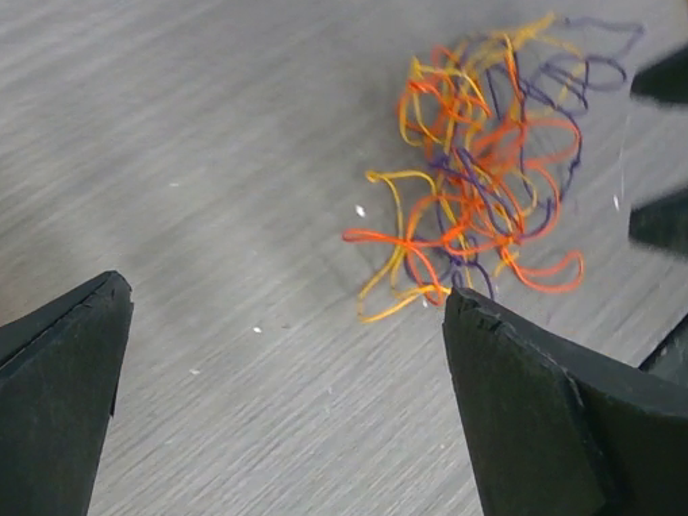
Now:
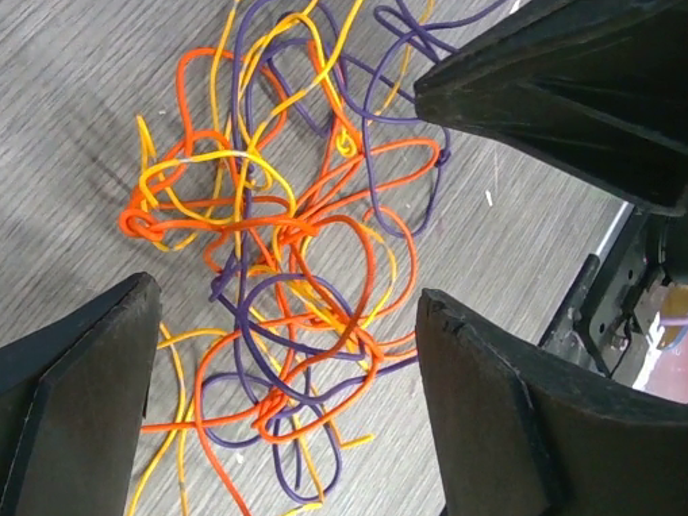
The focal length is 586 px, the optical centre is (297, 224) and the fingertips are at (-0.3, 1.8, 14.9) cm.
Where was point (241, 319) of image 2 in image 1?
[444, 192]
